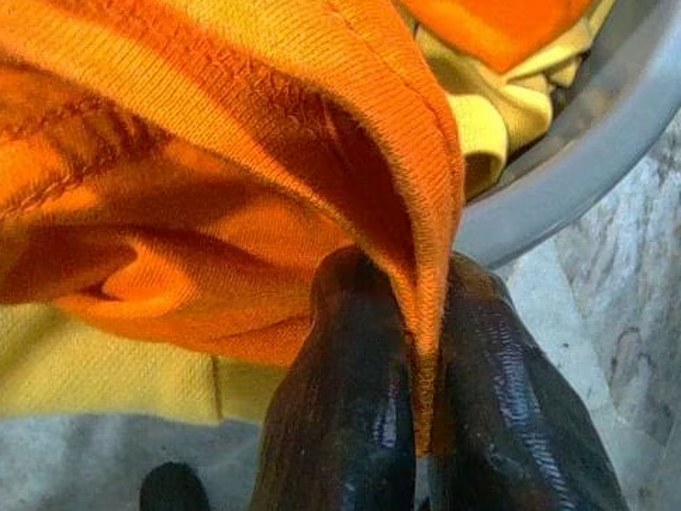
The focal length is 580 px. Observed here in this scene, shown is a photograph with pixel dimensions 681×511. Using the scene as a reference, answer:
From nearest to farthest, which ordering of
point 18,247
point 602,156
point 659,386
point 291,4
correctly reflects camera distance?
1. point 291,4
2. point 18,247
3. point 602,156
4. point 659,386

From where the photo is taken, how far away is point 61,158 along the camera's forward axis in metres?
0.088

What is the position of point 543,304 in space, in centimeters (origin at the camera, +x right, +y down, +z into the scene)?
(29.5, 7.2, 81.4)

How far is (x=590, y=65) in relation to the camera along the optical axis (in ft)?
0.624

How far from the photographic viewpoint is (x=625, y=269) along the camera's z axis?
852 millimetres

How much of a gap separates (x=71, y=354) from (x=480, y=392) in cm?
8.8

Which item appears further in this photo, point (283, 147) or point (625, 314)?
point (625, 314)

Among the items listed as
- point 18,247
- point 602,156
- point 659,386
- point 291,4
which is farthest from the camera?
point 659,386

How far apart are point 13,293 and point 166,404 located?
41 mm

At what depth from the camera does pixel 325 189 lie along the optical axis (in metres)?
0.075

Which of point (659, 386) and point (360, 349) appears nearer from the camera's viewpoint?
point (360, 349)

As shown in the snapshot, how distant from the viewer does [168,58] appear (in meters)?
0.069

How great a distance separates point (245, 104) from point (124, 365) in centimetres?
7.2

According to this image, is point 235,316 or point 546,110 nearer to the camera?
point 235,316

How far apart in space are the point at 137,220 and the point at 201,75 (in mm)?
41

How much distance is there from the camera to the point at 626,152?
15.7cm

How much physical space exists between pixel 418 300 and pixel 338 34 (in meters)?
0.033

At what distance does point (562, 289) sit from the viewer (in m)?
0.824

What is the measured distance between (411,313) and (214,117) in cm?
3.4

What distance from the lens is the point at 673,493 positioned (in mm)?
806

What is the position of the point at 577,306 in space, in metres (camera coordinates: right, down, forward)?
(0.349, 0.075, 0.824)

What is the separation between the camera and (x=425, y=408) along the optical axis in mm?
73

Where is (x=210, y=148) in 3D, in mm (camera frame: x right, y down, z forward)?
(-16, -13, 71)
